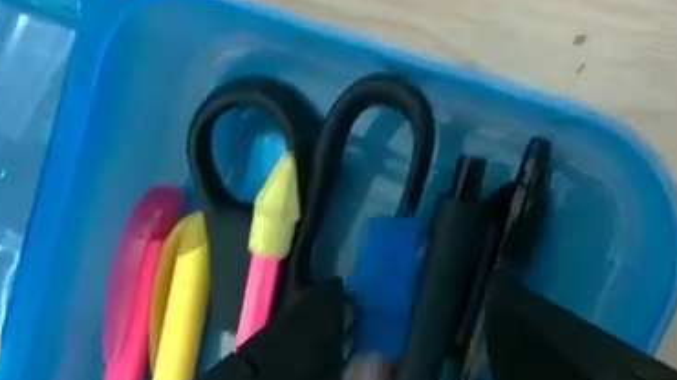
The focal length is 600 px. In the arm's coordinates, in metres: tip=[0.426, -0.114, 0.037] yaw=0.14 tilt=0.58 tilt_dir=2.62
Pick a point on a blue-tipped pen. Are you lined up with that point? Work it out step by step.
Blue-tipped pen: pixel (386, 278)
Spot straight below the gripper: (440, 286)
Gap right in the image ≈ -0.012 m
Gap up in the image ≈ 0.001 m
Image right, in the arm's axes = (cos(yaw), sin(yaw)) = (cos(0.14), sin(0.14)) = (0.990, 0.140)
Image up, in the arm's axes = (-sin(yaw), cos(yaw)) = (-0.140, 0.990)
Move = gap right · image right + gap up · image up = -0.012 · (0.990, 0.140) + 0.001 · (-0.140, 0.990) = (-0.012, -0.001) m
Target = tip + move = (0.426, -0.114) + (-0.012, -0.001) = (0.414, -0.115) m
Length of the move = √((-0.012)² + (-0.001)²) = 0.012 m
Lined up (within 0.02 m)? 0.012 < 0.02, so yes
